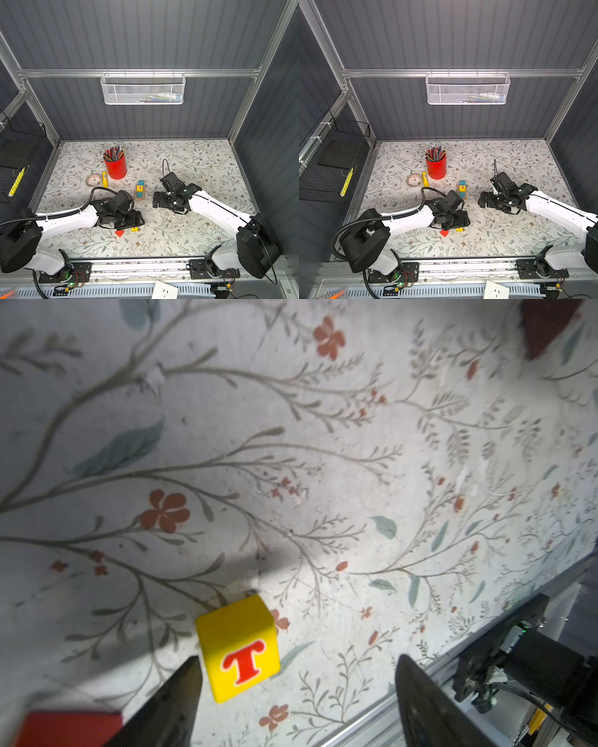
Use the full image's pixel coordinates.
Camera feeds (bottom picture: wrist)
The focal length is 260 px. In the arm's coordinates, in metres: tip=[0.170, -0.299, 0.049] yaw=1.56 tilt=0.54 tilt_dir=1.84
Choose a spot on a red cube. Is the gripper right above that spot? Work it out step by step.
Red cube: at (64, 730)
Where the gripper would land: (275, 641)
Gap right in the picture ≈ -0.075 m
Gap up in the picture ≈ -0.014 m
Picture right, in the arm's axes = (cos(yaw), sin(yaw)) = (cos(1.56), sin(1.56)) = (0.011, 1.000)
Picture up, in the arm's axes = (-sin(yaw), cos(yaw)) = (-1.000, 0.011)
Move = gap right × picture right + gap up × picture up = -0.075 × (0.011, 1.000) + (-0.014) × (-1.000, 0.011) = (0.013, -0.075) m
Goal = tip + move = (0.170, -0.299) + (0.013, -0.075) = (0.183, -0.374) m
Length of the move = √(0.013² + (-0.075)²) = 0.076 m
Lined up (within 0.02 m)? 0.076 ≥ 0.02, so no
